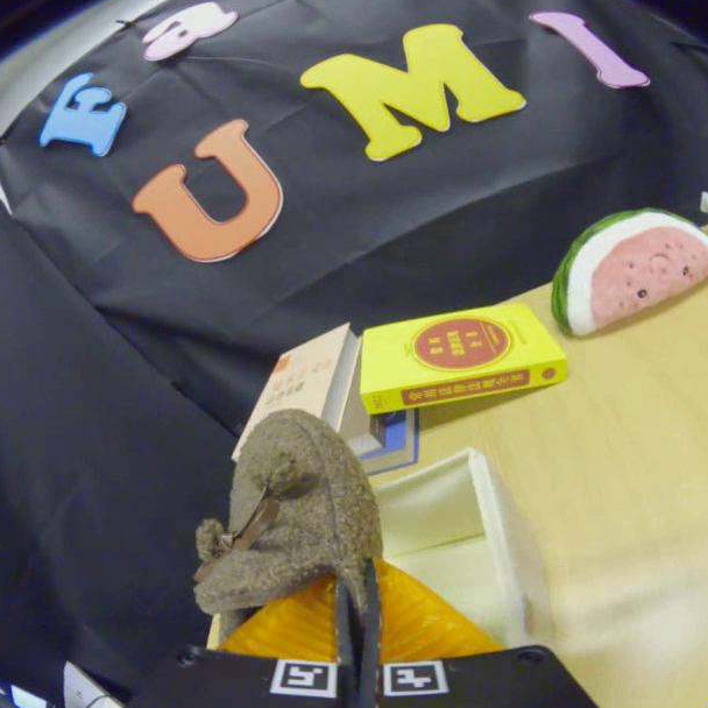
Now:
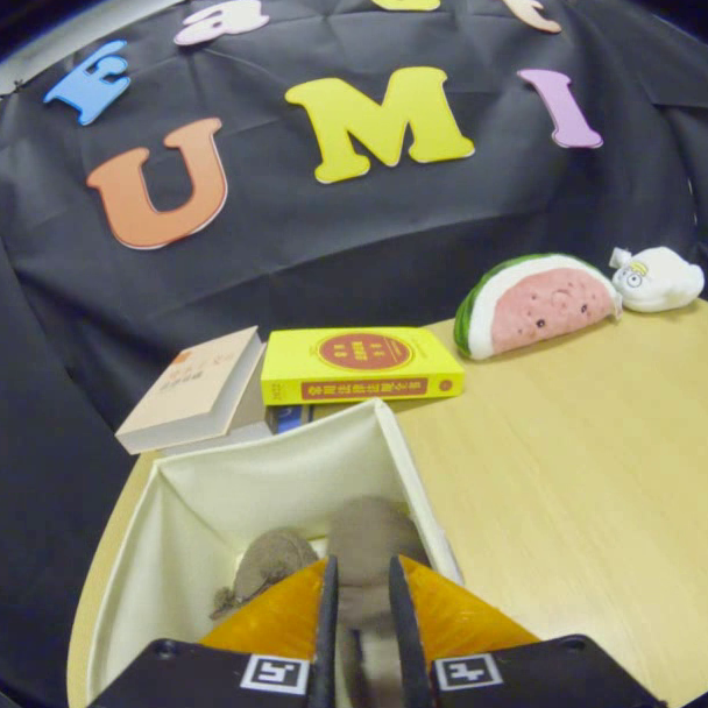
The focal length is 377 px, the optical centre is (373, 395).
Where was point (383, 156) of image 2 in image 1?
[432, 122]
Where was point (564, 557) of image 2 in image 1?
[652, 570]
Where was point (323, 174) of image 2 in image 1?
[374, 152]
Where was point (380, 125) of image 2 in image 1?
[415, 91]
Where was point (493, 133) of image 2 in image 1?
[536, 81]
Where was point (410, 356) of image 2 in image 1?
[509, 344]
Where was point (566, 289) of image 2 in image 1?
[664, 252]
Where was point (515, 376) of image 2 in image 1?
[620, 353]
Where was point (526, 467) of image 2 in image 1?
[631, 468]
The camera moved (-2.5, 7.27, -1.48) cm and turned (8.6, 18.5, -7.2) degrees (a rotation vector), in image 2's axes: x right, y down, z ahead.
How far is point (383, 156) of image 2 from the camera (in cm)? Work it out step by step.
In image 1: (432, 122)
Lens distortion: too large to triangulate
Depth: about 62.7 cm
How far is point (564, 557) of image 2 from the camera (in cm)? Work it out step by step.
In image 1: (652, 570)
Lens distortion: too large to triangulate
Depth: about 26.0 cm
